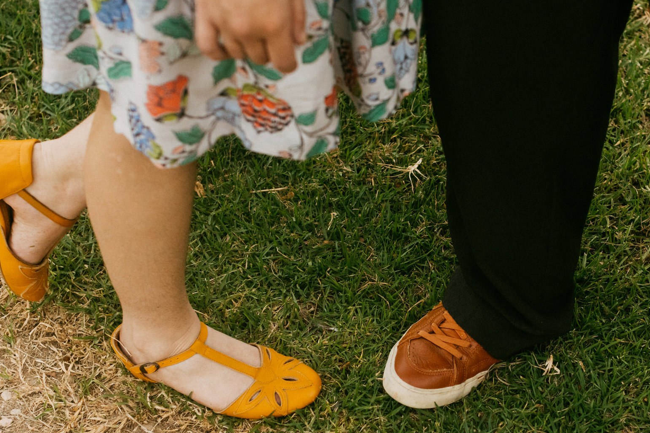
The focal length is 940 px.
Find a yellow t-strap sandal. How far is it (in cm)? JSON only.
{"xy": [262, 394], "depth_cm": 106.7}
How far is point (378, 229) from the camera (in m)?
1.247
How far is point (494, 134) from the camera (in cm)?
85.3
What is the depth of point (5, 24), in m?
1.387
